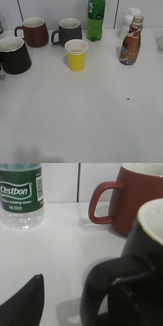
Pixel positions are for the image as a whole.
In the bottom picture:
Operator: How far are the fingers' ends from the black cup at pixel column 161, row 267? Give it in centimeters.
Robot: 5.8
